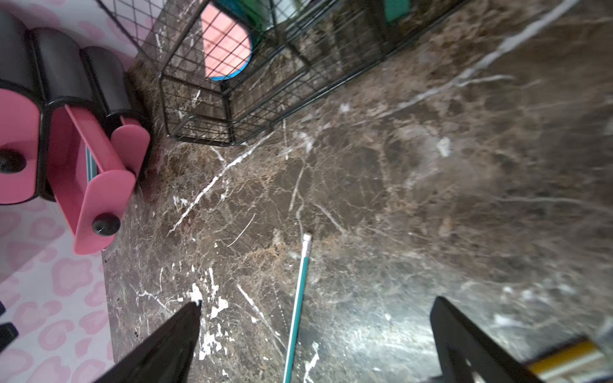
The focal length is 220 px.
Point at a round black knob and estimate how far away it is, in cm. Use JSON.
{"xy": [107, 224], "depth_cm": 30.2}
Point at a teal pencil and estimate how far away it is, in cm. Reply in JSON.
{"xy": [307, 237], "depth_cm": 19.4}
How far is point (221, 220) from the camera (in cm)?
27.6
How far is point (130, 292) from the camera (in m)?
0.473
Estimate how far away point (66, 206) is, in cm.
36.3
